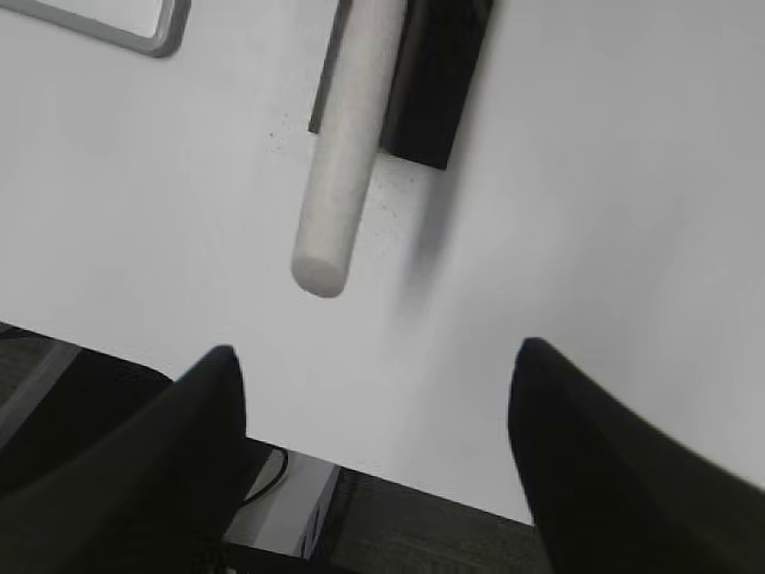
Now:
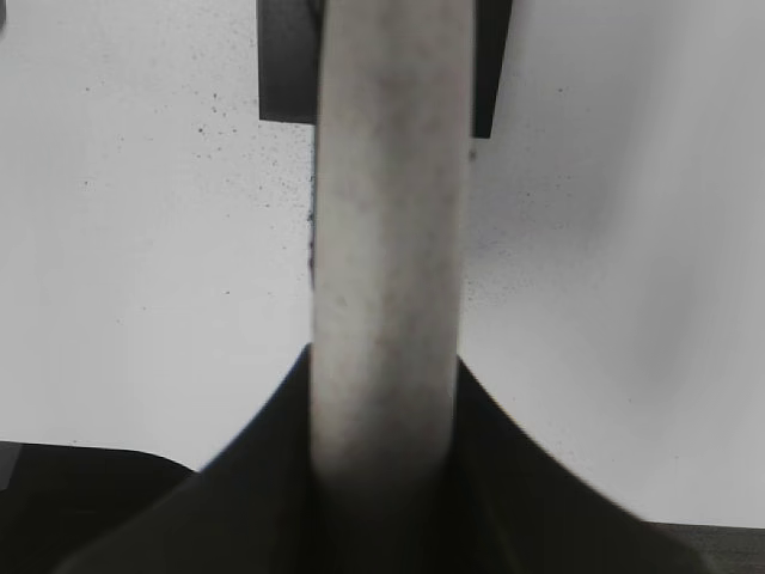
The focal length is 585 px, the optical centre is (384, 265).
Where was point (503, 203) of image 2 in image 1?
[450, 216]
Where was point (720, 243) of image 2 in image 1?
[591, 272]
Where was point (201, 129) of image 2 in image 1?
[271, 133]
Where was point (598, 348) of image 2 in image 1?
[506, 342]
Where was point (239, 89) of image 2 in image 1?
[301, 113]
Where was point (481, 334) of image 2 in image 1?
[424, 314]
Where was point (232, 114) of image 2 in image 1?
[292, 127]
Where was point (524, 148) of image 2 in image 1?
[466, 181]
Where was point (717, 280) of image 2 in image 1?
[590, 301]
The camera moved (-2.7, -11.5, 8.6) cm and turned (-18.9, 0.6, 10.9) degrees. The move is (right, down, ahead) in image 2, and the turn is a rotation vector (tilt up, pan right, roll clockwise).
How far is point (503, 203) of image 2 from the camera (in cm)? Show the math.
Same point in image 1: (450, 216)
Lens distortion: small
Without the rotation = (450, 216) rotated by (18.9, -0.6, -10.9) degrees = (419, -3)
Disparity in y = -3 - 203 = -206 px
Pixels from centre = -3 - 265 = -268 px
Depth = (focal length * move down - pixels from centre * move ahead) / disparity = (585 * (-11.5) - (-268) * 8.6) / (-206) = (-6727.5 - (-2304.8)) / (-206) = -4422.7 / (-206) = 21.5 cm
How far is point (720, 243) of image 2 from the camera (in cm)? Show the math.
Same point in image 1: (591, 272)
Lens distortion: small
Without the rotation = (591, 272) rotated by (18.9, -0.6, -10.9) degrees = (575, 32)
Disparity in y = 32 - 243 = -211 px
Pixels from centre = 32 - 265 = -233 px
Depth = (focal length * move down - pixels from centre * move ahead) / disparity = (585 * (-11.5) - (-233) * 8.6) / (-211) = (-6727.5 - (-2003.8)) / (-211) = -4723.7 / (-211) = 22.4 cm
